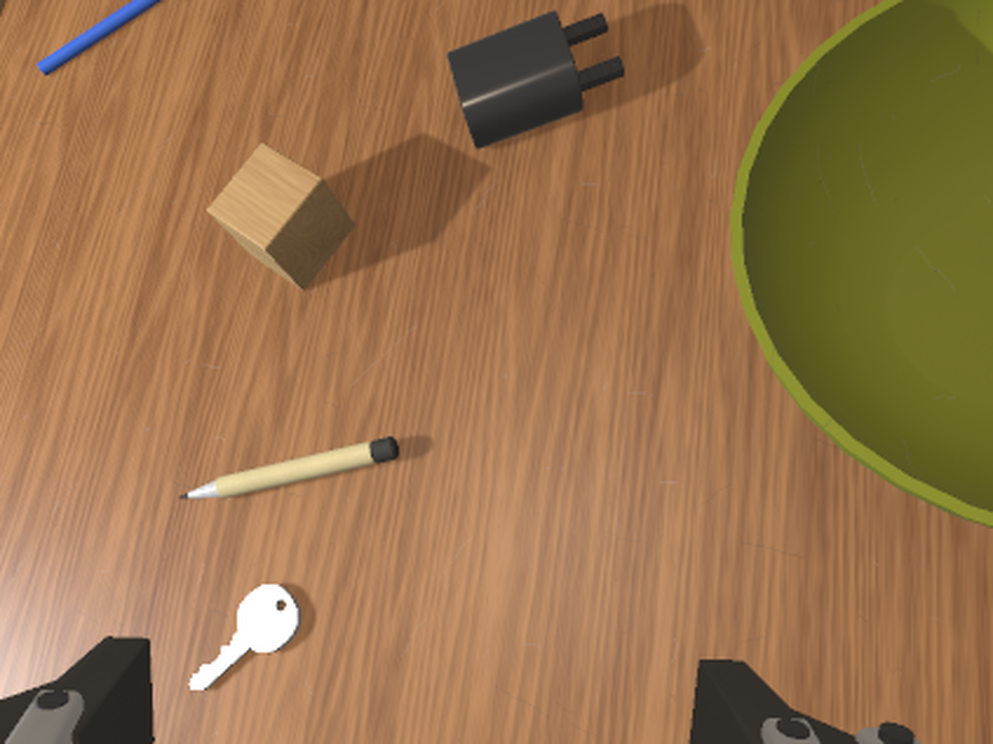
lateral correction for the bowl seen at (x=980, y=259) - Right: 6.7 inches
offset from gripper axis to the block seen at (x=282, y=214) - Left: 2.1 inches, then up: 3.7 inches
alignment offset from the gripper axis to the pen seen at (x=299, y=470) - Left: 1.8 inches, then up: 0.1 inches
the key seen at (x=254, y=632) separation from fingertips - 5.8 inches
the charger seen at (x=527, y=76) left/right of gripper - Right
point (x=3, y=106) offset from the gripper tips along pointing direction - 11.7 inches
